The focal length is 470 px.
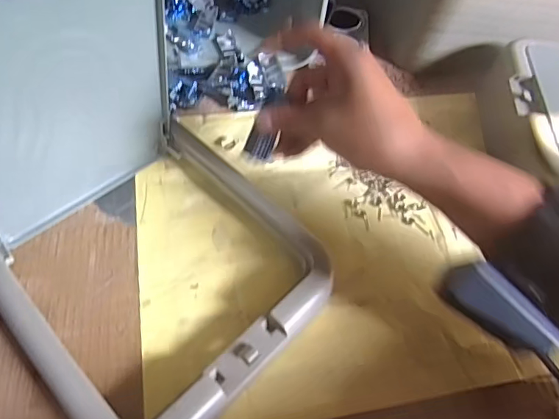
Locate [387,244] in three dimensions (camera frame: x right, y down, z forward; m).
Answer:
(0.095, 0.029, 0.434)

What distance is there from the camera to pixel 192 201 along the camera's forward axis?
0.438 meters

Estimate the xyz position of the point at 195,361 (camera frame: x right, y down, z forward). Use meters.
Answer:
(-0.062, 0.109, 0.357)

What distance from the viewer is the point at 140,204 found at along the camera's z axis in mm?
429

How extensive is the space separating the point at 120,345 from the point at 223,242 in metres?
0.115

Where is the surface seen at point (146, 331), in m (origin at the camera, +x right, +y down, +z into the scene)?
(-0.101, 0.090, 0.362)

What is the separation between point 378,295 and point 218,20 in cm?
40.6

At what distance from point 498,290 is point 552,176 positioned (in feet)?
0.568

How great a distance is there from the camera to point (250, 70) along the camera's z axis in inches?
21.51

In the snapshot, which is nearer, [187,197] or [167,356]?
[167,356]

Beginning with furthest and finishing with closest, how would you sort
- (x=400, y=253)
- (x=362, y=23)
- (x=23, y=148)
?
(x=362, y=23), (x=400, y=253), (x=23, y=148)

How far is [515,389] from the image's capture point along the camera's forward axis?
375mm

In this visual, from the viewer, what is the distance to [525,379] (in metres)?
0.377

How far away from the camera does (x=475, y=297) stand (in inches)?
11.84

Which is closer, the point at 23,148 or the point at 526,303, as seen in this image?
the point at 526,303

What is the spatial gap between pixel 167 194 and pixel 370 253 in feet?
0.630

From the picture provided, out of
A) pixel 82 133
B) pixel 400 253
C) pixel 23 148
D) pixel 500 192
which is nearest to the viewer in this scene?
pixel 500 192

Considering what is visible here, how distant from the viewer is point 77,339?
1.158ft

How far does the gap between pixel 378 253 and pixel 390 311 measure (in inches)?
2.10

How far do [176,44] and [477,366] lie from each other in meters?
0.455

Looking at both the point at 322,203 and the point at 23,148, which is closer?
the point at 23,148

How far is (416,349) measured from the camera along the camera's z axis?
14.80 inches

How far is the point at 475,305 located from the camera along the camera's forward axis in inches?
11.87
